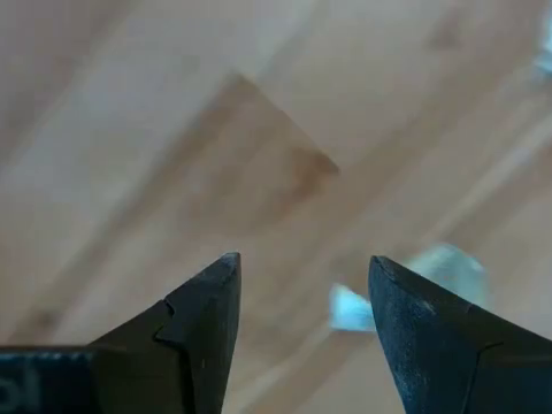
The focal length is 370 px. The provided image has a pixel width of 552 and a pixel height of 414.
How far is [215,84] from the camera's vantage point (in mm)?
110

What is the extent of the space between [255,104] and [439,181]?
6.6 centimetres

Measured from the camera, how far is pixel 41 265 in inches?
4.93

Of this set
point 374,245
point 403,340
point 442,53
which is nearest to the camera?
point 403,340

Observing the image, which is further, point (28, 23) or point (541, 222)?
point (541, 222)

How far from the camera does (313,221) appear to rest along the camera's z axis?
12.7cm

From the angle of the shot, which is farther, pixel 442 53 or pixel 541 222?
pixel 541 222

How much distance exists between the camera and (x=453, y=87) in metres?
0.12

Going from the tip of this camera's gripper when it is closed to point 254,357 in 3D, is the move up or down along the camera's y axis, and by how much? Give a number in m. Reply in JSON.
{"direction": "down", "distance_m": 0.038}

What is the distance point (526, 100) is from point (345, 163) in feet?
0.20

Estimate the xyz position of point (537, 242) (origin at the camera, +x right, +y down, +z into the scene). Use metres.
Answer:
(0.095, 0.013, 0.135)

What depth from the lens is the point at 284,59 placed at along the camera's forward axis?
109mm

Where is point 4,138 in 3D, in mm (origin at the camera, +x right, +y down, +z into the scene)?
(-82, -21, 111)

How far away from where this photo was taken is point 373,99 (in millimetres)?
114

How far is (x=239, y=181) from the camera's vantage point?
12.0cm

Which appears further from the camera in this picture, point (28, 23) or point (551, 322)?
point (551, 322)

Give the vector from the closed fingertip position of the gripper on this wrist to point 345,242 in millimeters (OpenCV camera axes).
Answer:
(14, -8, 20)

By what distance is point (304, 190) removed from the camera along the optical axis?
123mm

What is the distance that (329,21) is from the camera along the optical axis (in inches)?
4.19

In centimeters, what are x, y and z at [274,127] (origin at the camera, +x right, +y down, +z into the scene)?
(-0.1, -2.5, 11.5)

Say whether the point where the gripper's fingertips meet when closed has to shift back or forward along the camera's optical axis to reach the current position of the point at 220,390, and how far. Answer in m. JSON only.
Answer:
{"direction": "back", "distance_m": 0.025}

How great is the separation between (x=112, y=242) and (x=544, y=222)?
5.96 inches

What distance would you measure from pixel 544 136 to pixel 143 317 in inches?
5.20

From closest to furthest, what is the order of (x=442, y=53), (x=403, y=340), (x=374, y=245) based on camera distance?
(x=403, y=340), (x=442, y=53), (x=374, y=245)

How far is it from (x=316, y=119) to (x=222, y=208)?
42mm

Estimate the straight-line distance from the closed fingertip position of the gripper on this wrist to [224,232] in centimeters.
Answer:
3.4

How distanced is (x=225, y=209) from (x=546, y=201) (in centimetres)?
11.2
